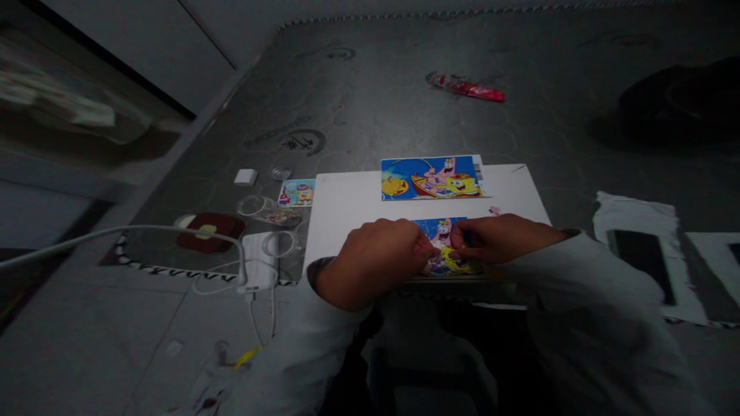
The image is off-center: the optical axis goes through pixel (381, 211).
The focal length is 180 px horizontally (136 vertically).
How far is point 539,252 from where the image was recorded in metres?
0.135

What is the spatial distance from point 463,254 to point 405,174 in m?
0.177

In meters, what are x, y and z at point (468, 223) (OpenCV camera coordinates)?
(0.100, 0.018, 0.205)

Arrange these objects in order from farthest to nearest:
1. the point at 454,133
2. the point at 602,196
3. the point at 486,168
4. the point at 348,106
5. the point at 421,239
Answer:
the point at 348,106 > the point at 454,133 > the point at 602,196 > the point at 486,168 > the point at 421,239

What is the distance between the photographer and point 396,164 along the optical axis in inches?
11.86

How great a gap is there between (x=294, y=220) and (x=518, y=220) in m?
0.392

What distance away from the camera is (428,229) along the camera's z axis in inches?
10.09

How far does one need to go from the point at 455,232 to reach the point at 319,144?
48.0cm

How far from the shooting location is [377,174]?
29.8cm

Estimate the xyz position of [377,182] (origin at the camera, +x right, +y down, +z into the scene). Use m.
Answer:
(-0.007, -0.060, 0.290)

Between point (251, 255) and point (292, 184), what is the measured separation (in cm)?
22.9

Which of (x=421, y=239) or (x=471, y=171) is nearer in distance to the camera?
(x=421, y=239)

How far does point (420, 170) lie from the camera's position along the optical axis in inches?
11.59

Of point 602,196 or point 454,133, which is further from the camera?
point 454,133

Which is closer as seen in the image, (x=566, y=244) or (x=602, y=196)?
(x=566, y=244)

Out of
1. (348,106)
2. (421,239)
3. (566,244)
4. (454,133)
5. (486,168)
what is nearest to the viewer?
(566,244)

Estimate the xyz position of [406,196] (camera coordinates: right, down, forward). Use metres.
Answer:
(0.038, -0.030, 0.274)

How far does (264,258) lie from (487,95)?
80.9cm

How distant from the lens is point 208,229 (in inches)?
15.42

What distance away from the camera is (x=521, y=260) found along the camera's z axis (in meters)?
0.144

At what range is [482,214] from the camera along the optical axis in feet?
0.844

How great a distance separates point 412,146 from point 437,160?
224 millimetres

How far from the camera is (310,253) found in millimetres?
251
